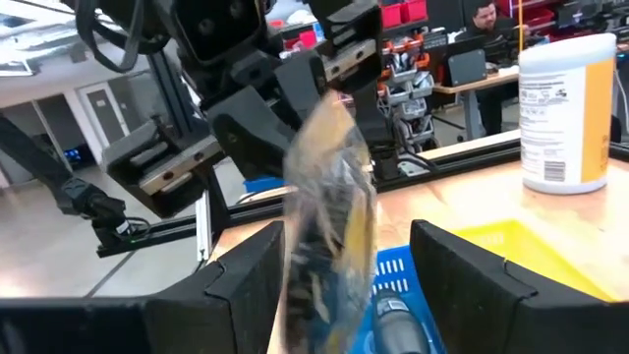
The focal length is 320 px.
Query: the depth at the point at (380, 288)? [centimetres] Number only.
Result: 36
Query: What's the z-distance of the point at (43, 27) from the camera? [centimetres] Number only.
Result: 431
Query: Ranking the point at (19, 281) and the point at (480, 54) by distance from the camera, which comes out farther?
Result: point at (19, 281)
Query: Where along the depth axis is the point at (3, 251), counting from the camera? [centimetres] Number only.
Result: 340
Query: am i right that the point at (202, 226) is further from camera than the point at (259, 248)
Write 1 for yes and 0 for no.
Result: 1
